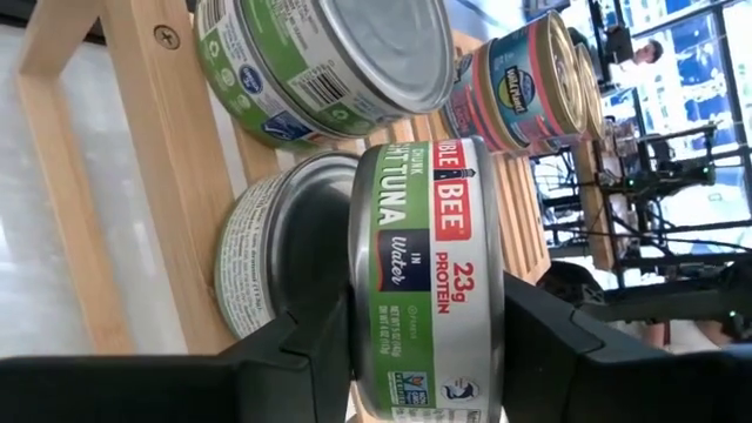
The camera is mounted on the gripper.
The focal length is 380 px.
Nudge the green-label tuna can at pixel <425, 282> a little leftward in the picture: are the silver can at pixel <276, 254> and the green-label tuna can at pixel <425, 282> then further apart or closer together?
closer together
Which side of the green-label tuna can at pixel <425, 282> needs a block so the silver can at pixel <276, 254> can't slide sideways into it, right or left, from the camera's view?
left
